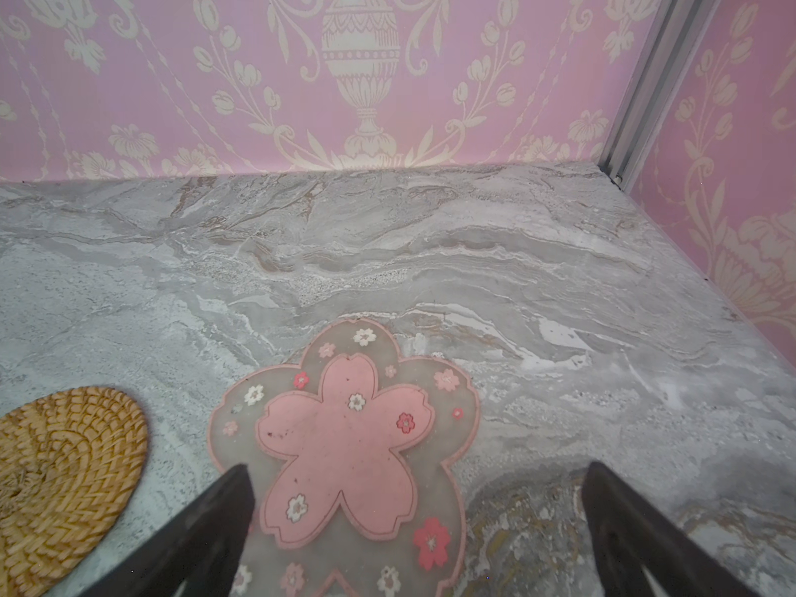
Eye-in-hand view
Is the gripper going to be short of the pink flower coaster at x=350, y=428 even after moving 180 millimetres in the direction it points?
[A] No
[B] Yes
A
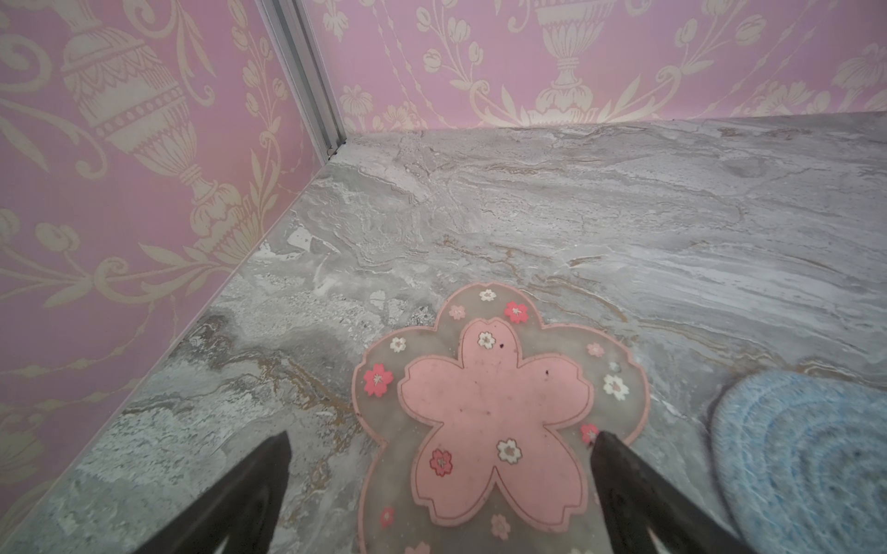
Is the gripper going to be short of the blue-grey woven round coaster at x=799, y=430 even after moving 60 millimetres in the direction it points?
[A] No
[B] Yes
A
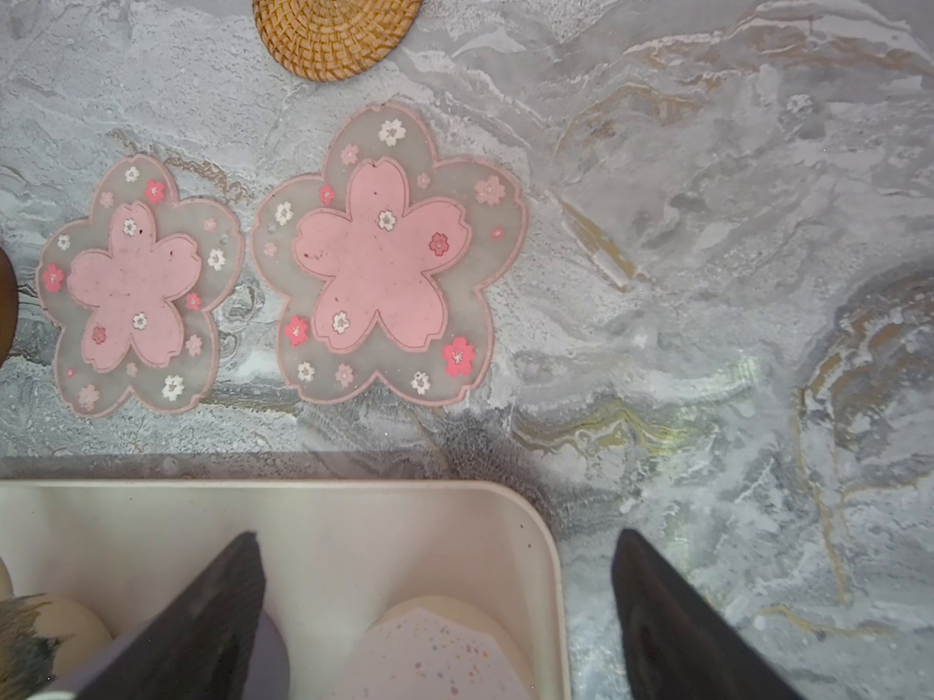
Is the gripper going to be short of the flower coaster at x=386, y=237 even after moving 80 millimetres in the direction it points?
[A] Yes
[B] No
A
